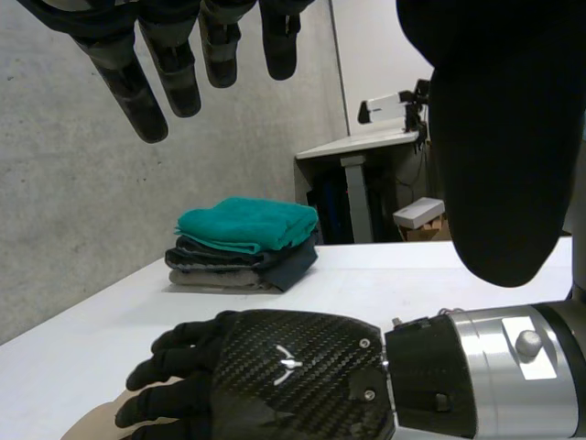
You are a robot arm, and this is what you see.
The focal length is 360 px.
The scene depth at the point at (314, 112) is 2.12 m.
The scene depth at the point at (265, 149) is 1.53 m.
The scene depth at the point at (369, 215) is 1.78 m.
The scene depth at the point at (66, 278) is 0.72 m.
